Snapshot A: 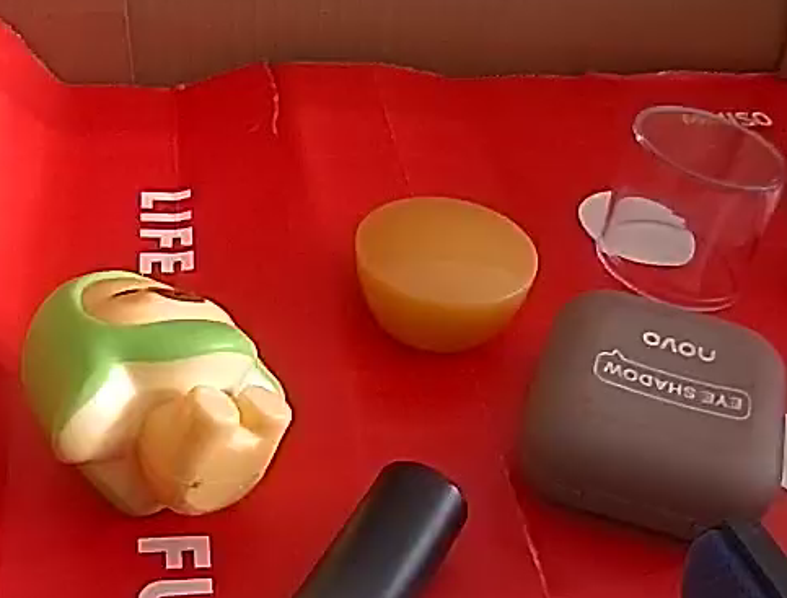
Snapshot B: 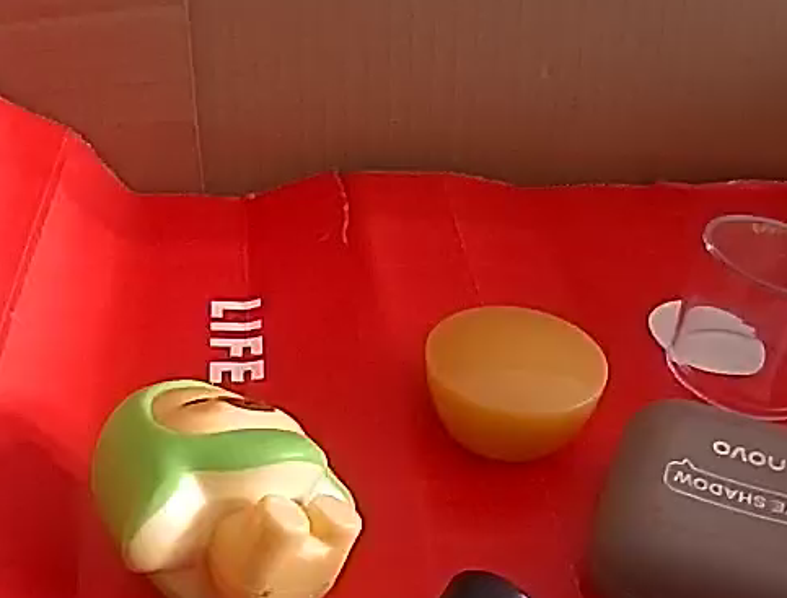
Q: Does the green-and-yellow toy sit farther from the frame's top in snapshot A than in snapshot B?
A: no
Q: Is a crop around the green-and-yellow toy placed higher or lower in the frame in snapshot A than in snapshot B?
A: higher
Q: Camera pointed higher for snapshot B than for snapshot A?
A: yes
